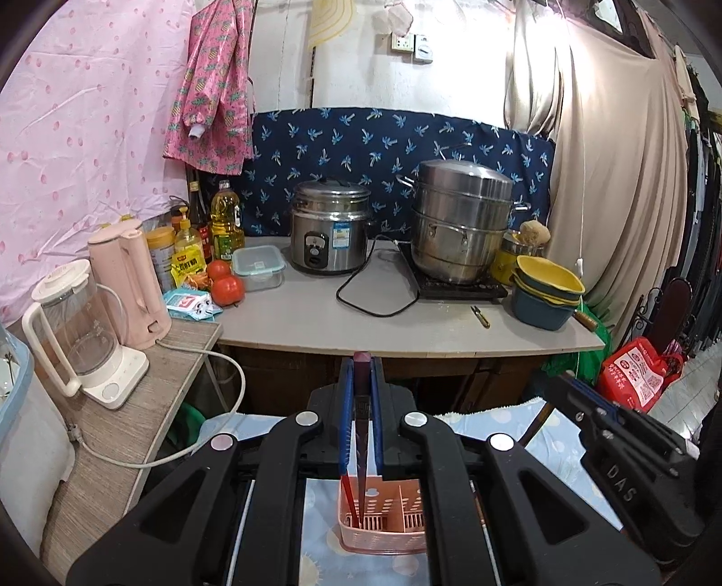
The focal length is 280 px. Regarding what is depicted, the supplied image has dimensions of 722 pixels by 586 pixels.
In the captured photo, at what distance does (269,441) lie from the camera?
0.207ft

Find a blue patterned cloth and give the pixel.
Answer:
(325, 559)

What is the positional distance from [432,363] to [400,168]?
0.678 m

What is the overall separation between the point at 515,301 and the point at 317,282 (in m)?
0.571

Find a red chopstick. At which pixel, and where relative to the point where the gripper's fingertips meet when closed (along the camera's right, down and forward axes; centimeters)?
[349, 496], offset (-1.2, 16.1, 8.3)

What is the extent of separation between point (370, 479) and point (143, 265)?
463 mm

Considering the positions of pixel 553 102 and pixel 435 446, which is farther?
pixel 553 102

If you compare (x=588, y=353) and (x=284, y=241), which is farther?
(x=284, y=241)

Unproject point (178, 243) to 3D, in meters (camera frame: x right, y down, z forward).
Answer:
(-0.512, -0.137, 0.646)

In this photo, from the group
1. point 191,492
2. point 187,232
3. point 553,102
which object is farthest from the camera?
point 553,102

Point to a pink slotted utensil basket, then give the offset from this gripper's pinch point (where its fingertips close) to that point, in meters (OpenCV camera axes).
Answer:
(384,519), offset (0.030, 0.269, 0.149)

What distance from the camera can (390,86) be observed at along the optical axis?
862mm

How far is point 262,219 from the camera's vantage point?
1071 mm

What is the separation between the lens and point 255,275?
27.14 inches

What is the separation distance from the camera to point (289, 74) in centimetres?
81.9

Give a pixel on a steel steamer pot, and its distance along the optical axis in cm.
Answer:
[463,221], 64.9 cm

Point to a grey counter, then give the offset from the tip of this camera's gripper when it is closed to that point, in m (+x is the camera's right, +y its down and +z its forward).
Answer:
[406, 325], offset (0.107, 0.042, 0.519)

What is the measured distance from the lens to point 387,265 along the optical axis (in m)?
0.931

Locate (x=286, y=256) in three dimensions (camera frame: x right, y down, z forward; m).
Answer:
(-0.261, -0.125, 0.934)

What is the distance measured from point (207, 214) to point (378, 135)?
2.134ft

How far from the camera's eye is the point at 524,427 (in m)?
0.412

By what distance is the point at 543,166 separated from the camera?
84.3 centimetres

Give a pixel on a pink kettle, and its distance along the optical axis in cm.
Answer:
[128, 289], 37.7 cm
